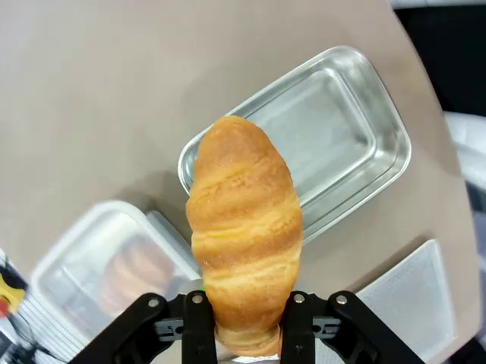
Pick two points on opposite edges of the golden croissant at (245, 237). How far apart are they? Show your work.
Actual size ≈ 4.4 cm
Edge pixels: (191, 246), (302, 228)
Apparent size = √((302 − 191)² + (246 − 228)²) = 112 px
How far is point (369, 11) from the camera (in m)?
0.23
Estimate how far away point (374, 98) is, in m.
0.22
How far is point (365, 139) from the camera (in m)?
0.26
